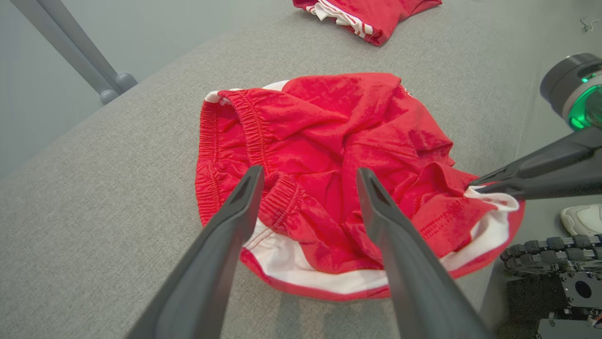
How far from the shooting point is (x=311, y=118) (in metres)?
0.194

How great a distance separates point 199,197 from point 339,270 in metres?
0.122

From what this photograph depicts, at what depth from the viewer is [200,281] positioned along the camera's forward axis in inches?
2.36

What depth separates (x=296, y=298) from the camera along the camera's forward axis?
0.521ft

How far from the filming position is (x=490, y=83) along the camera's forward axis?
27.6 centimetres

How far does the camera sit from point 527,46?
12.66 inches

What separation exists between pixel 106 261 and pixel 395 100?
0.893 feet

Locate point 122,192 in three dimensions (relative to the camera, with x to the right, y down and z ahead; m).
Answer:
(-0.164, 0.027, 0.206)

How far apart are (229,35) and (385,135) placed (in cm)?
31.6

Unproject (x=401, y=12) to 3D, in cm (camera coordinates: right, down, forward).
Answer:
(14.8, -22.0, 32.6)

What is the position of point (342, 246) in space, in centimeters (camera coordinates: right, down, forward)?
(2.7, 5.4, 14.6)

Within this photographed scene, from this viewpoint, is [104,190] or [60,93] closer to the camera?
[104,190]

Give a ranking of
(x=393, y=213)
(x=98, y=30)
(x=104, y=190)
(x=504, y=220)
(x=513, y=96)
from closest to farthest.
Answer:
(x=393, y=213), (x=504, y=220), (x=104, y=190), (x=513, y=96), (x=98, y=30)

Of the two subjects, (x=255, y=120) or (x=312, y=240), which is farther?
(x=255, y=120)

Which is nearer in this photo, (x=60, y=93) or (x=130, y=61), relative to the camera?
(x=60, y=93)

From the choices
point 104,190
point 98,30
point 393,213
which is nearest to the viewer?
point 393,213

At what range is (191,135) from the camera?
23.7 centimetres

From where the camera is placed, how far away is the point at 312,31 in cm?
33.4

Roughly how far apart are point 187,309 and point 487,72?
1.268 feet

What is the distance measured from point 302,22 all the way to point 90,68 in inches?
18.15

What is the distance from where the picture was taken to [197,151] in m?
0.225

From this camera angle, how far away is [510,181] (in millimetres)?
139

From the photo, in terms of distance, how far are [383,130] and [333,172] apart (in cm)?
5.0
